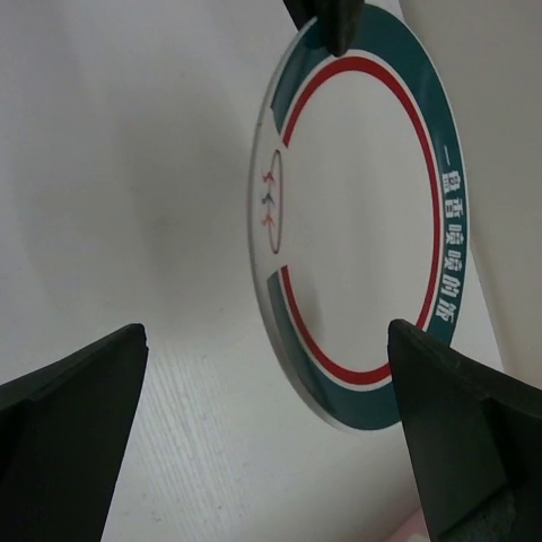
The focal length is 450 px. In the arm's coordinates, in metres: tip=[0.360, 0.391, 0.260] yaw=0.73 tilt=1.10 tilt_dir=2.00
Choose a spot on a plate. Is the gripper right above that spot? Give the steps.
Plate: at (358, 226)
Where the gripper would land: (266, 331)
Offset right in the picture ~ 0.046 m
Offset up in the picture ~ 0.044 m
Picture right, in the arm's axes = (cos(yaw), sin(yaw)) = (cos(0.73), sin(0.73)) = (0.745, 0.667)
Picture up, in the arm's axes = (-sin(yaw), cos(yaw)) = (-0.667, 0.745)
Move = offset right * picture right + offset up * picture up = 0.046 * (0.745, 0.667) + 0.044 * (-0.667, 0.745) = (0.005, 0.063) m
Goal = tip + move = (0.360, 0.391) + (0.005, 0.063) = (0.365, 0.454) m
Distance to move = sqrt(0.005**2 + 0.063**2) = 0.063 m
Lined up (within 0.02 m)? 0.063 >= 0.02, so no
